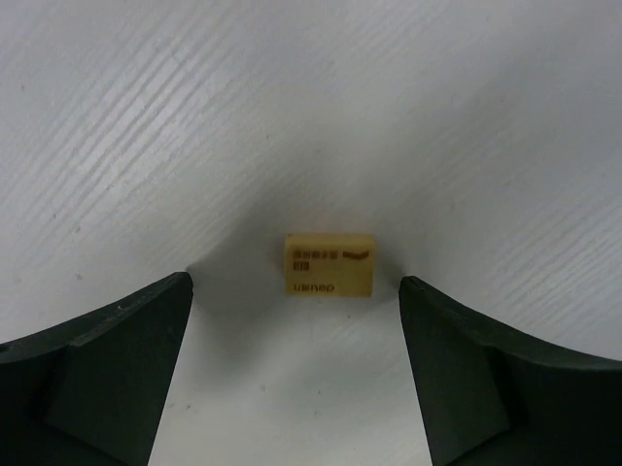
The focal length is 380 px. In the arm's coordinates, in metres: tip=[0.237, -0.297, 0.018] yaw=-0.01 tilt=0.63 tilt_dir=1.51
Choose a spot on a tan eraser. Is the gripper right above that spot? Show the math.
Tan eraser: at (328, 264)
Going straight down, the gripper lands at: (293, 282)
Offset right in the picture ≈ 0.013 m
Offset up in the picture ≈ 0.011 m
Picture right, in the arm's axes = (cos(yaw), sin(yaw)) = (cos(-0.01), sin(-0.01)) = (1.000, -0.010)
Picture up, in the arm's axes = (-sin(yaw), cos(yaw)) = (0.010, 1.000)
Move = offset right × picture right + offset up × picture up = 0.013 × (1.000, -0.010) + 0.011 × (0.010, 1.000) = (0.013, 0.011) m
New position = tip + move = (0.237, -0.297) + (0.013, 0.011) = (0.250, -0.286) m
Length of the move = √(0.013² + 0.011²) = 0.017 m
Lined up (within 0.02 m)? 0.017 < 0.02, so yes
